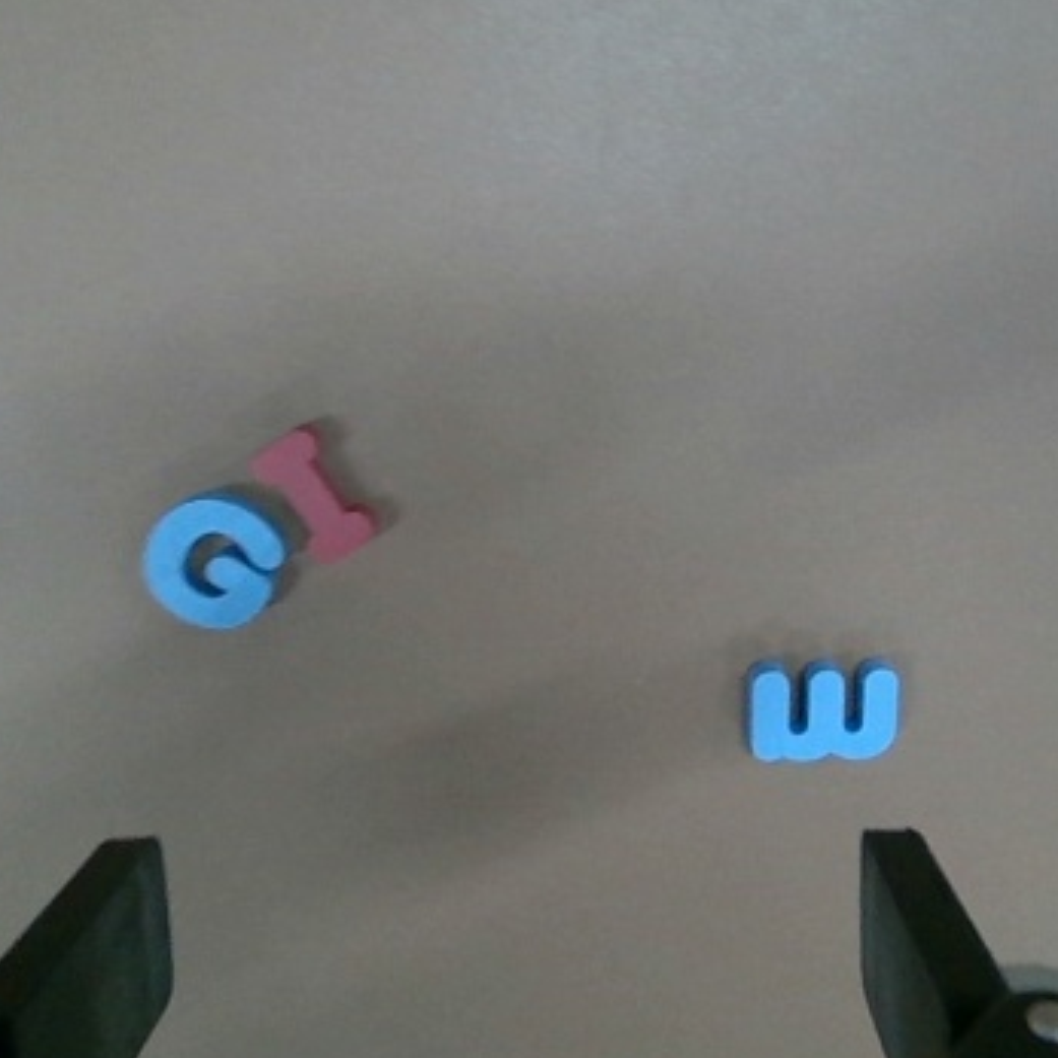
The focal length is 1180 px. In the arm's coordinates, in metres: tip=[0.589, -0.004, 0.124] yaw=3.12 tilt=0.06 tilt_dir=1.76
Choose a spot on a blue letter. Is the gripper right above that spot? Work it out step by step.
Blue letter: pixel (227, 586)
Going straight down, the gripper lands at: (539, 575)
Error right in the image ≈ -0.074 m
Error up in the image ≈ 0.001 m
Image right, in the arm's axes = (cos(yaw), sin(yaw)) = (cos(3.12), sin(3.12)) = (-1.000, 0.022)
Image up, in the arm's axes = (-sin(yaw), cos(yaw)) = (-0.022, -1.000)
Move = error right × image right + error up × image up = -0.074 × (-1.000, 0.022) + 0.001 × (-0.022, -1.000) = (0.074, -0.003) m
New position = tip + move = (0.589, -0.004) + (0.074, -0.003) = (0.663, -0.007) m
Length of the move = √(0.074² + (-0.003)²) = 0.074 m
Lined up (within 0.02 m)? 0.074 ≥ 0.02, so no
